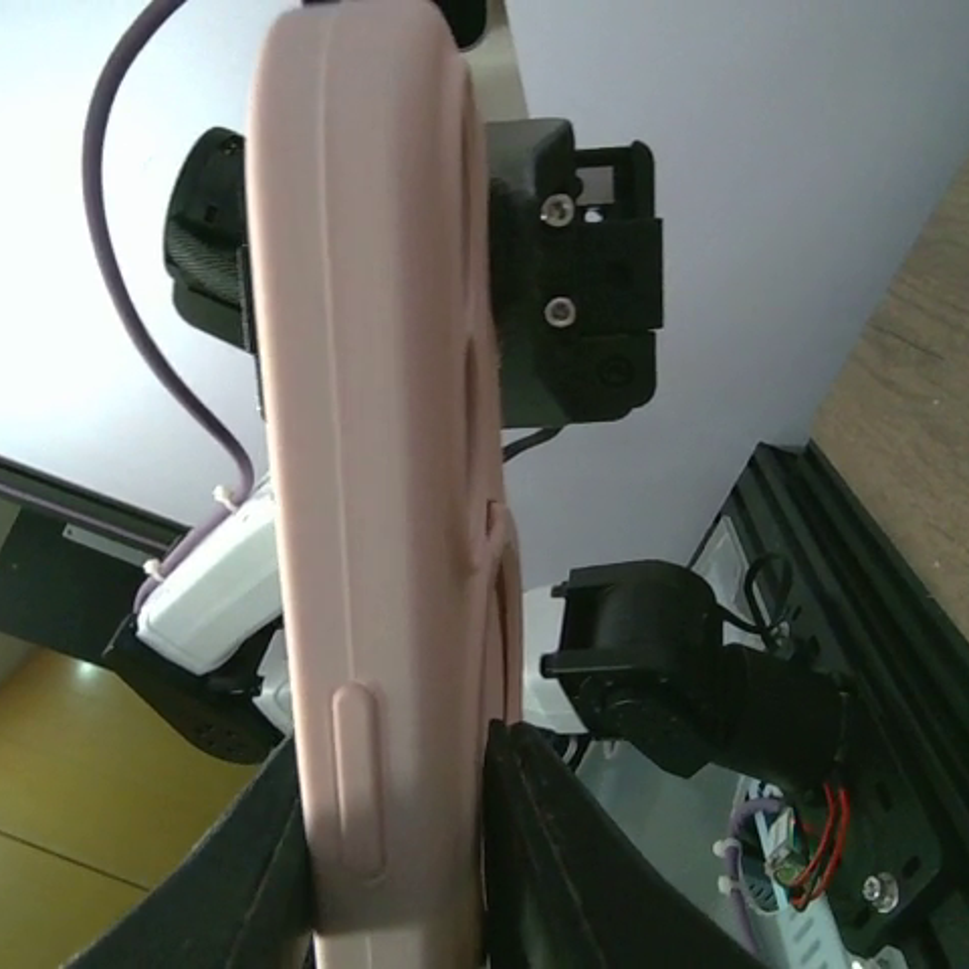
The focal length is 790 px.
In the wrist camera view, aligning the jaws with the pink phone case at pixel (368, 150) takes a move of 0.4 cm to the left and 6.9 cm up.
